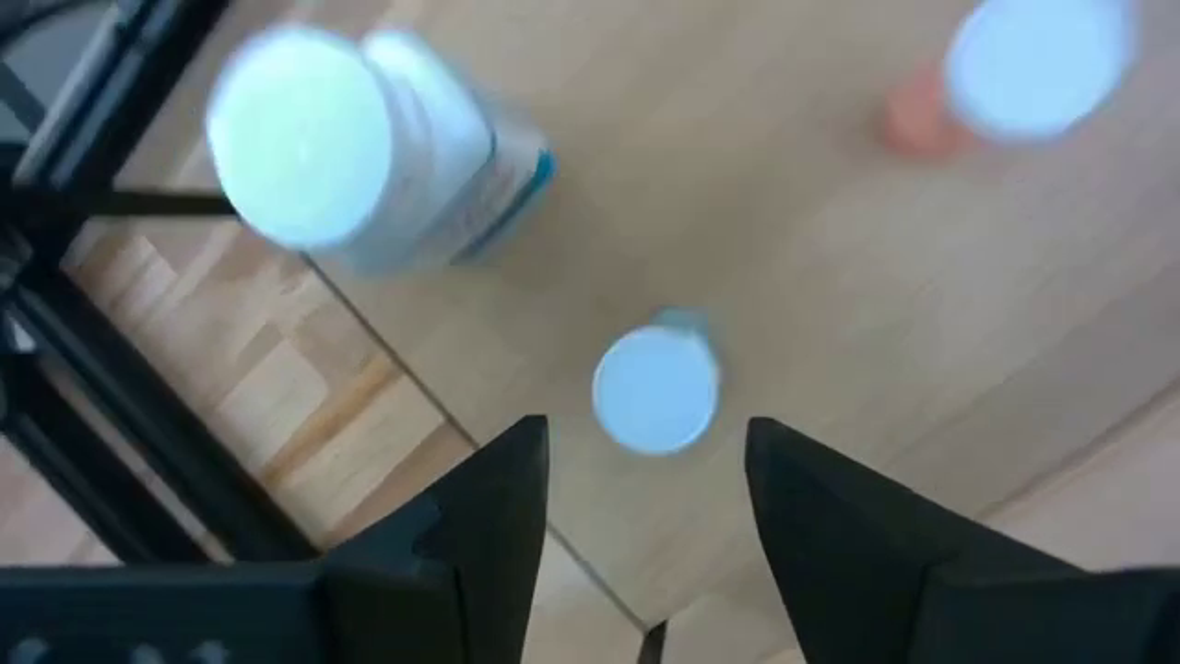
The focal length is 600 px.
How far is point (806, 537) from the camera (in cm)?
8.2
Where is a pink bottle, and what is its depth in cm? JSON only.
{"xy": [1007, 83], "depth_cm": 10.7}
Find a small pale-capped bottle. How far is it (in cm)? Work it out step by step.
Position in the image: (657, 386)
Endpoints: (592, 381), (719, 381)
Apparent size = 719 − 592 = 127 px
Actual size ≈ 2.8 cm
Distance from the camera = focal length × actual size / apparent size = 600 × 2.8 / 127 = 13.2 cm
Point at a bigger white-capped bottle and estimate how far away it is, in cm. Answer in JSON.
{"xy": [360, 150], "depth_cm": 10.9}
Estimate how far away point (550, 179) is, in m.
0.186
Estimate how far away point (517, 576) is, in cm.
8.1
